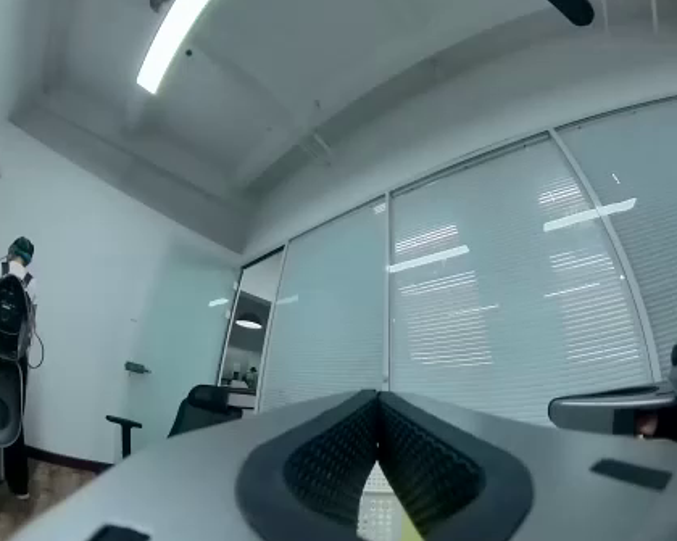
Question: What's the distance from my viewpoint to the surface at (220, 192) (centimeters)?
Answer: 288 cm.

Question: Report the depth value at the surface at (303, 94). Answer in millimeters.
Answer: 2046 mm.

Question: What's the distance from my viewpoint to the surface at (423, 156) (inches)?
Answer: 61 in.

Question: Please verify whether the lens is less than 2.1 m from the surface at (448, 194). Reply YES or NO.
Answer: YES.

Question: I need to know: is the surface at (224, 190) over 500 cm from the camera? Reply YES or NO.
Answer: NO.

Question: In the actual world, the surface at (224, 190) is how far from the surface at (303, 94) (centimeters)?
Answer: 156 cm.

